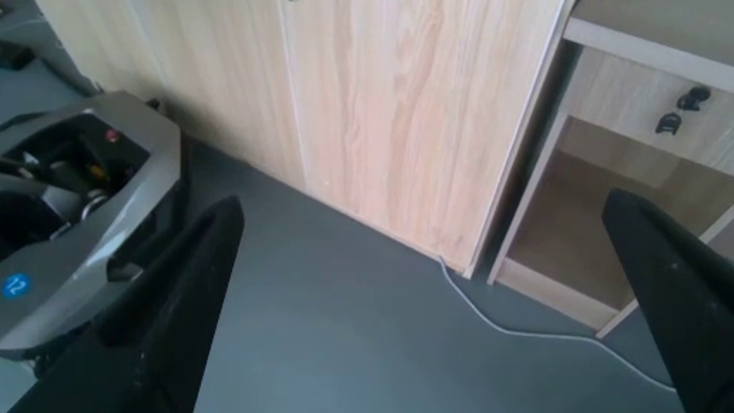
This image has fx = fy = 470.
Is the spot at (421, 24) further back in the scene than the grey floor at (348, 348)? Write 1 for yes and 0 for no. 0
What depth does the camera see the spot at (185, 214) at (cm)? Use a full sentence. The spot at (185, 214) has a depth from the camera of 119.2 cm.
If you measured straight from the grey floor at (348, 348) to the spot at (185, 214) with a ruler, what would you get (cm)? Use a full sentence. The segment joining the grey floor at (348, 348) and the spot at (185, 214) has a length of 52.1 cm.
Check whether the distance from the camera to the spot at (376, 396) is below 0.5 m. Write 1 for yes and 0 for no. 0
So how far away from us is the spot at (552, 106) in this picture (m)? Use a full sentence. Measured from the camera, the spot at (552, 106) is 0.779 m away.
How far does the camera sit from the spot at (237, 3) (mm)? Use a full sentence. The spot at (237, 3) appears at a camera distance of 870 mm.
